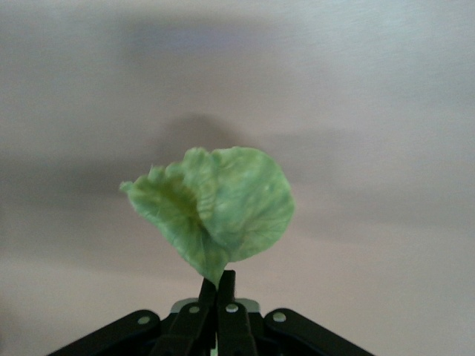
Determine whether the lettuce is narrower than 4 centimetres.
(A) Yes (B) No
B
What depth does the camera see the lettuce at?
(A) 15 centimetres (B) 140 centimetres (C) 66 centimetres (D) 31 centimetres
A
